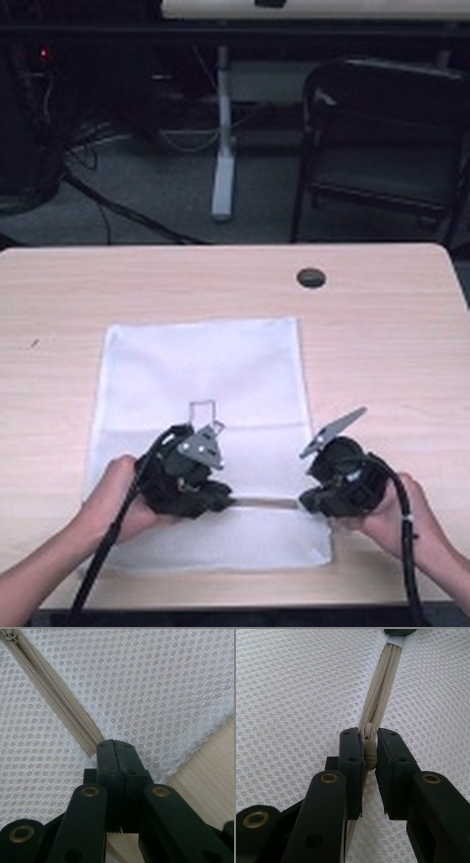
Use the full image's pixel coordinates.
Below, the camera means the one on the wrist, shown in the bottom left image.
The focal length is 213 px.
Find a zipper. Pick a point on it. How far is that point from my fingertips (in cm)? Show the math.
Where the fingertips would meet: pixel (111, 758), depth ~ 11.2 cm
Zipper: pixel (56, 692), depth ~ 12.3 cm
Ahead = object depth - fingertip depth = 12.3 - 11.2 = 1.1 cm
Right of the fingertips ~ -3.2 cm
Down from the fingertips ~ -3.7 cm
Distance = sqrt(ahead**2 + right**2 + down**2) = sqrt(1.1**2 + (-3.2)**2 + (-3.7)**2) = 5.0 cm
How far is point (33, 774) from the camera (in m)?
0.118
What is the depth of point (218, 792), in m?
0.105
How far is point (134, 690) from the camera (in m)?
0.116
